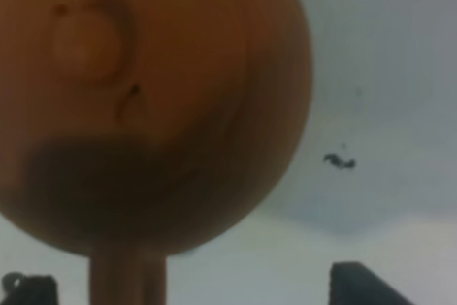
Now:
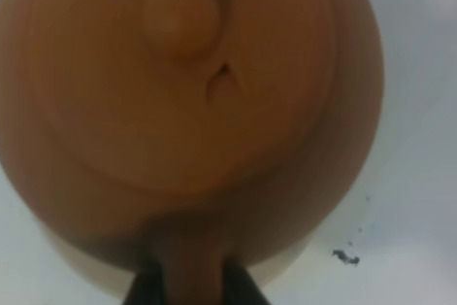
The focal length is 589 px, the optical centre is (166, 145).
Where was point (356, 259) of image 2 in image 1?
[351, 163]
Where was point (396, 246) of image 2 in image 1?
[398, 141]
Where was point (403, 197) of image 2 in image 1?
[401, 84]
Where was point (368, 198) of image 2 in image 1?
[361, 90]
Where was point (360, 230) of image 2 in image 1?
[355, 129]
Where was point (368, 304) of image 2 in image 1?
[371, 211]
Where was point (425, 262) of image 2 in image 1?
[433, 156]
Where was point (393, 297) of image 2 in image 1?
[399, 200]
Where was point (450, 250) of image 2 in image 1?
out of view
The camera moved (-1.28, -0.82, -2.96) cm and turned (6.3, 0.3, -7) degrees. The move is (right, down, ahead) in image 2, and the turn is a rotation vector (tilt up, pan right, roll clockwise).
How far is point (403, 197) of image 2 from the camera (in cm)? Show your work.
Match in image 1: (401, 84)
Lens distortion: small
Without the rotation = (401, 84) rotated by (-6.3, -0.3, 7) degrees = (399, 178)
Parallax in y = 178 - 197 = -19 px
Pixels from centre = 178 - 145 = 33 px
Depth = (focal length × move down - pixels from centre × move ahead) / parallax = (589 × (-0.82) - 33 × (-2.96)) / (-19) = (-482.98 - (-97.68)) / (-19) = -385.3 / (-19) = 20.3 cm
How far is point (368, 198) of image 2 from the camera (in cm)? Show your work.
Match in image 1: (361, 90)
Lens distortion: small
Without the rotation = (361, 90) rotated by (-6.3, -0.3, 7) degrees = (358, 179)
Parallax in y = 179 - 198 = -19 px
Pixels from centre = 179 - 145 = 34 px
Depth = (focal length × move down - pixels from centre × move ahead) / parallax = (589 × (-0.82) - 34 × (-2.96)) / (-19) = (-482.98 - (-100.64)) / (-19) = -382.34 / (-19) = 20.1 cm
